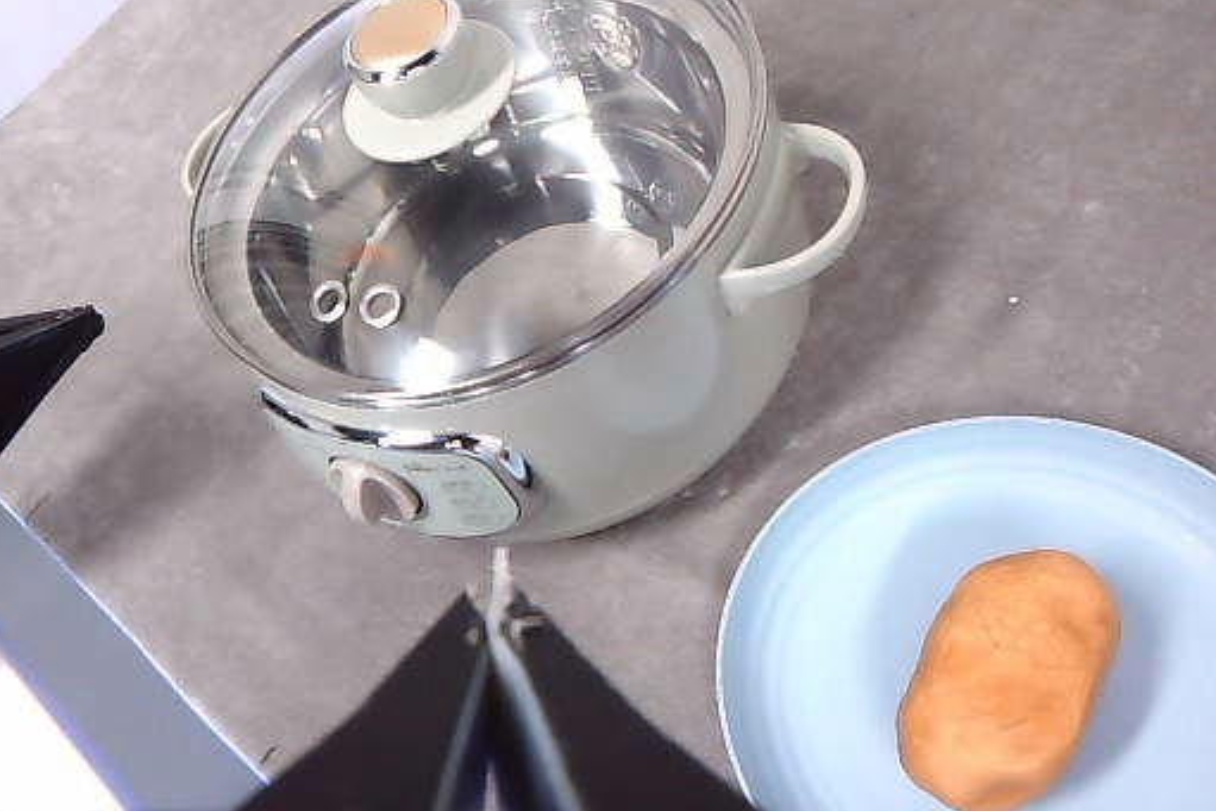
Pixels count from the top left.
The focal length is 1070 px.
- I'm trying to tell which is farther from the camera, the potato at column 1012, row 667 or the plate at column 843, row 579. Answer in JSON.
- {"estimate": "plate"}
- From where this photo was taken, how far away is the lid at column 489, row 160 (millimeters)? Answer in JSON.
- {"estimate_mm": 520}
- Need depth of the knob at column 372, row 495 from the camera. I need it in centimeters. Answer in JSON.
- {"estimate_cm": 41.1}
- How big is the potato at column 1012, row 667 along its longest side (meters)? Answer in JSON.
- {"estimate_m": 0.087}
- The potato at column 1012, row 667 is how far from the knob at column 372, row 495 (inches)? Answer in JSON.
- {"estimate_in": 8.9}
